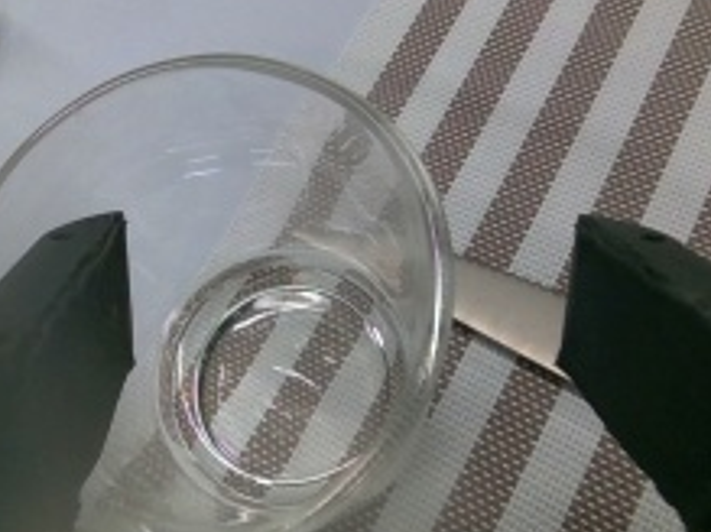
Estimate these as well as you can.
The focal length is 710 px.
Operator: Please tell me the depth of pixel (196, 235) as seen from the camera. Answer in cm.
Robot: ~19 centimetres.
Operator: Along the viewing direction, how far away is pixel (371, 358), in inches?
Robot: ~7 inches.
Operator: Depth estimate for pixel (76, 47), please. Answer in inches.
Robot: ~9 inches.
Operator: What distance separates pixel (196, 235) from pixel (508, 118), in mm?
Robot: ~91 millimetres.
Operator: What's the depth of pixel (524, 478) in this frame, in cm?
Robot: ~16 centimetres.
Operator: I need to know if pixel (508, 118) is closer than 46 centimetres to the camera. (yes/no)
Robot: Yes.
